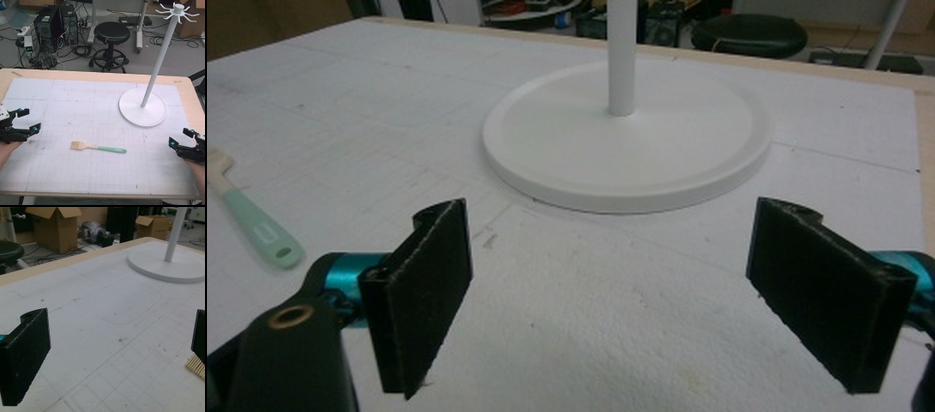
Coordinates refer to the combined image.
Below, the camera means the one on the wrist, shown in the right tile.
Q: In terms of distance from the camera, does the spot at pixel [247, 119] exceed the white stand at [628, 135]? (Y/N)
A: Y
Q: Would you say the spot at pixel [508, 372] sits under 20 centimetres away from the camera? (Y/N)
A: Y
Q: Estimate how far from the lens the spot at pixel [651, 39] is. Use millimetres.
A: I'd say 1647 millimetres.
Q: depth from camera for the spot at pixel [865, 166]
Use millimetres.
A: Looks like 219 millimetres.
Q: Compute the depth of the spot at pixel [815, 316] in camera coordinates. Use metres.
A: It's 0.077 metres away.
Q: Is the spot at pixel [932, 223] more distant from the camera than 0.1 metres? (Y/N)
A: Y
